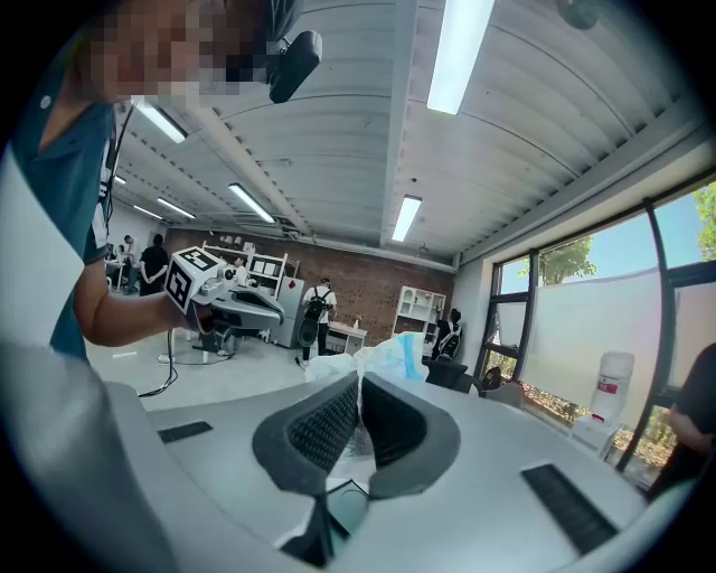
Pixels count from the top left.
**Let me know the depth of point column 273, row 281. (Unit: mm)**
I'd estimate 4465 millimetres.

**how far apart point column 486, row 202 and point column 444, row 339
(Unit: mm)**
roughly 2678 millimetres

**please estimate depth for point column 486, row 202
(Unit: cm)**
Looks like 204.3 centimetres.

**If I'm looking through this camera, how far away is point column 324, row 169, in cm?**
The camera is 230.1 centimetres from point column 324, row 169.

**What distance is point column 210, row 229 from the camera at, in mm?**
Around 5151 millimetres.

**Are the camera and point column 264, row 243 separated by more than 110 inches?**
Yes.

